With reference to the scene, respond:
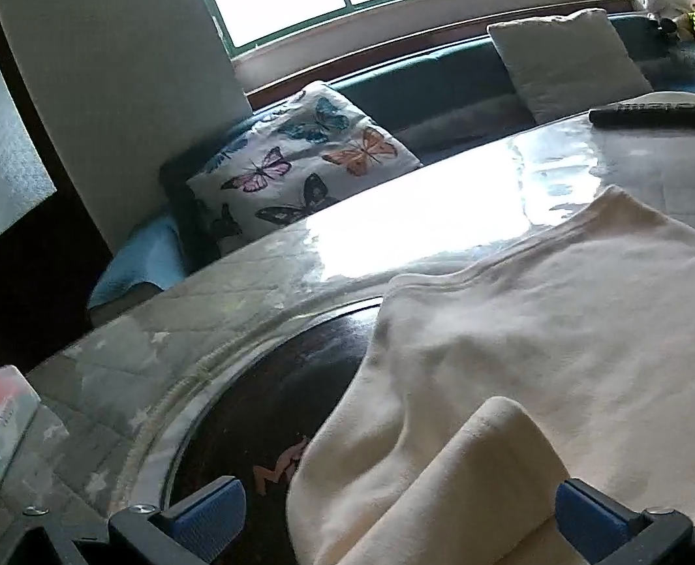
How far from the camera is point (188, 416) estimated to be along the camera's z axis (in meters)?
0.306

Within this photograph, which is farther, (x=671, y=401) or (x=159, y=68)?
(x=159, y=68)

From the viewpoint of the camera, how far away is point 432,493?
14.7 cm

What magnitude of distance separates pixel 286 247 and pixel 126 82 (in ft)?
5.395

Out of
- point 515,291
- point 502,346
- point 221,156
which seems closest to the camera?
point 502,346

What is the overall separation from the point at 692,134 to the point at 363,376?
1.482 ft

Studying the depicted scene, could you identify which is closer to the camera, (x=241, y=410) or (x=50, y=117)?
(x=241, y=410)

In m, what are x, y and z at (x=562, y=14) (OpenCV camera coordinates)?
(1.079, -1.504, 2.150)

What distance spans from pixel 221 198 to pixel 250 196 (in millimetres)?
118

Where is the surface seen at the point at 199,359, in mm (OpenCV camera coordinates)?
(-116, 56, 364)

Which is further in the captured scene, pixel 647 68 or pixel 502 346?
pixel 647 68

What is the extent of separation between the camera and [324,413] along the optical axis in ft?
0.853

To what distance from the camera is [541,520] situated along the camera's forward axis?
150 millimetres

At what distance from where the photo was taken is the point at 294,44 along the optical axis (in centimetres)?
229.3

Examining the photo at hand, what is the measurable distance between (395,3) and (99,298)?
6.847 feet

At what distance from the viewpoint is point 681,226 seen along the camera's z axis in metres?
0.260

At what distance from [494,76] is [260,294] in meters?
1.741

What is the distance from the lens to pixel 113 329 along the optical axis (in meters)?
0.510

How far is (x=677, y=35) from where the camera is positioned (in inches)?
66.30

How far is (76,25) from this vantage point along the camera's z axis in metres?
1.521

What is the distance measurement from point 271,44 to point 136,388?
7.634 ft

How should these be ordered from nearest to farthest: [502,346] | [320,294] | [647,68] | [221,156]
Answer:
[502,346], [320,294], [221,156], [647,68]

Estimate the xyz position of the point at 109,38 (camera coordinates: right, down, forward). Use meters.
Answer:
(-0.955, -1.002, 1.586)
